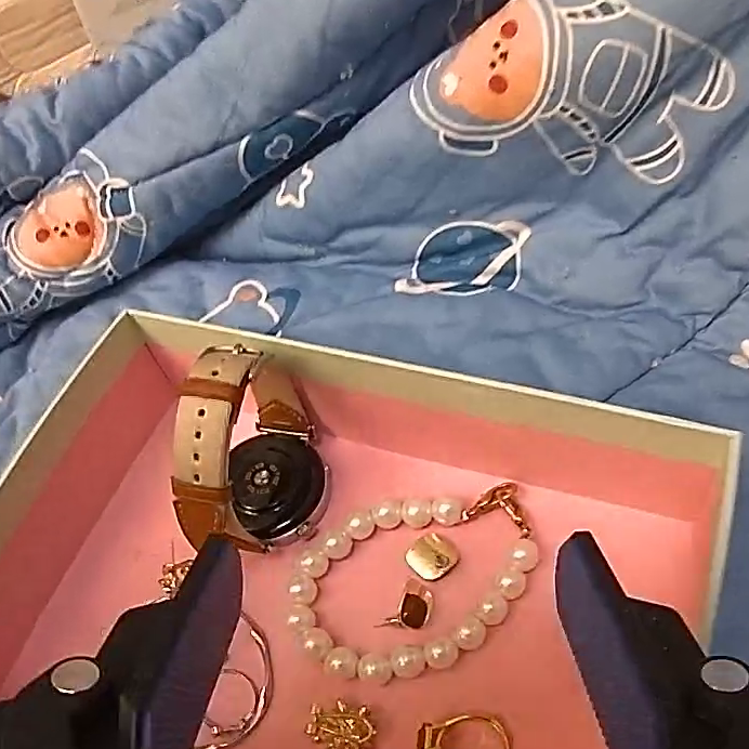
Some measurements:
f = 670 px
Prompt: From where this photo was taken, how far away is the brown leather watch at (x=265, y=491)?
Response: The camera is 8.2 inches from the brown leather watch at (x=265, y=491).

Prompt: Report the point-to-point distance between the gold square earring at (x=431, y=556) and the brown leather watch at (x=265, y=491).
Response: Roughly 2.2 inches in a straight line.

